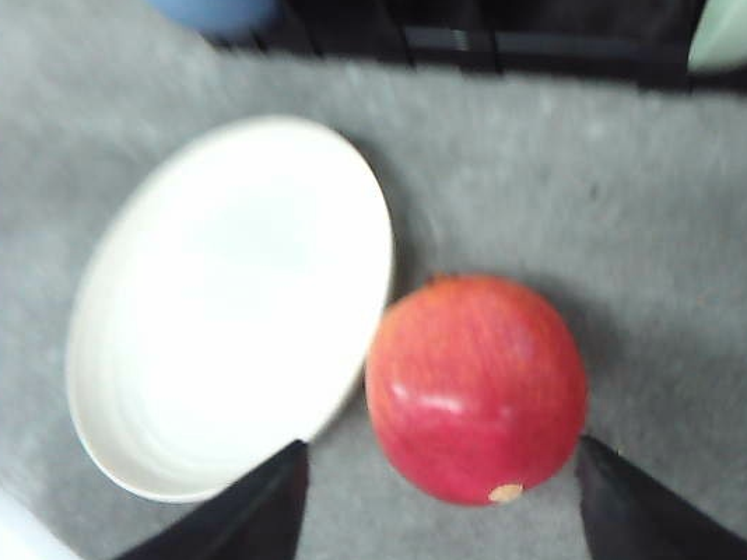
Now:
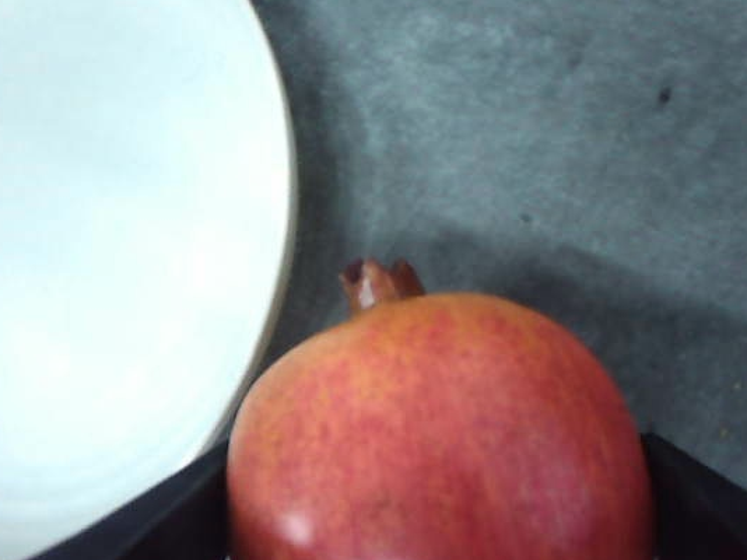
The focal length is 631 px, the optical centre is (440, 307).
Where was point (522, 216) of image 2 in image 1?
[520, 261]
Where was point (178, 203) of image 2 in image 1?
[327, 279]
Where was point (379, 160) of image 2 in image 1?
[440, 243]
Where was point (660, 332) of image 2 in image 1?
[600, 314]
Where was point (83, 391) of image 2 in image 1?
[266, 390]
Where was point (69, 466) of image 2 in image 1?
[255, 435]
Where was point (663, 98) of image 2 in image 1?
[593, 193]
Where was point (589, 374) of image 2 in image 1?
[530, 292]
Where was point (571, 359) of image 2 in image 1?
[521, 285]
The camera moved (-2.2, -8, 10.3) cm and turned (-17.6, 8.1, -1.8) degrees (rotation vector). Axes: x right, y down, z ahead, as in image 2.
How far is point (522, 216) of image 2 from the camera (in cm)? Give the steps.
In image 1: (520, 261)
Lens distortion: small
Corrected for the turn = (520, 261) rotated by (17.6, -8.1, 1.8) degrees = (437, 57)
Shift in y = 57 - 216 = -159 px
Pixels from centre = 57 - 307 = -250 px
Depth = (focal length * move down - pixels from centre * move ahead) / shift = (631 * (-8) - (-250) * 10.3) / (-159) = (-5048 - (-2575)) / (-159) = -2473 / (-159) = 15.6 cm
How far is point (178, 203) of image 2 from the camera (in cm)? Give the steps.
In image 1: (327, 279)
Lens distortion: small
Corrected for the turn = (327, 279) rotated by (17.6, -8.1, 1.8) degrees = (225, 65)
Shift in y = 65 - 203 = -138 px
Pixels from centre = 65 - 307 = -242 px
Depth = (focal length * move down - pixels from centre * move ahead) / shift = (631 * (-8) - (-242) * 10.3) / (-138) = (-5048 - (-2492.6)) / (-138) = -2555.4 / (-138) = 18.5 cm
